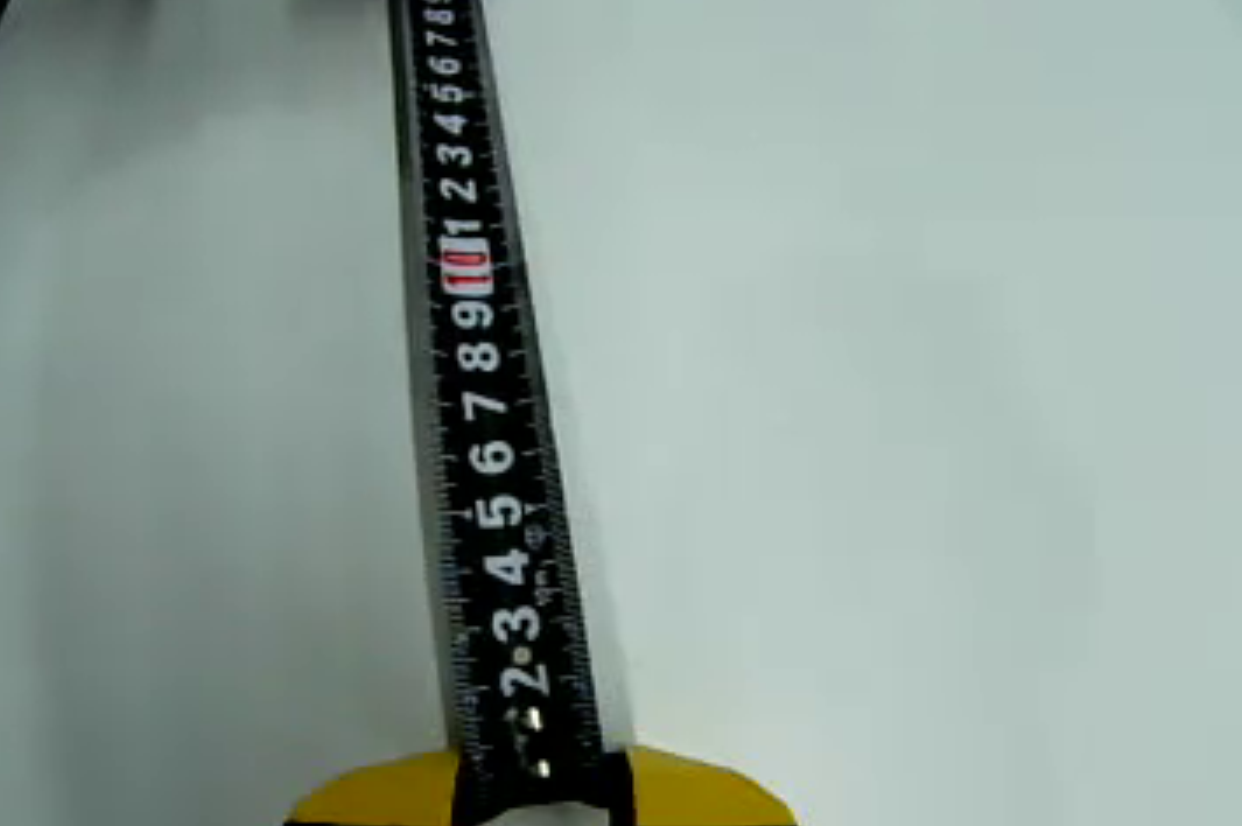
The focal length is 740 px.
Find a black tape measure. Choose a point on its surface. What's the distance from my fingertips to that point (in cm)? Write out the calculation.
Where the fingertips would meet: pixel (564, 721), depth ≈ 12.5 cm
Black tape measure: pixel (502, 540), depth ≈ 11.5 cm
Ahead = object depth - fingertip depth = 11.5 - 12.5 = -1.0 cm
Right of the fingertips ≈ -1.0 cm
Down from the fingertips ≈ -3.7 cm
Straight-line distance = sqrt(ahead^2 + right^2 + down^2) = sqrt((-1.0)^2 + (-1.0)^2 + (-3.7)^2) = 4.0 cm
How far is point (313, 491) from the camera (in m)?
0.14
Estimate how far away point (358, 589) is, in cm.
13.3
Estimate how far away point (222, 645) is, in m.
0.13
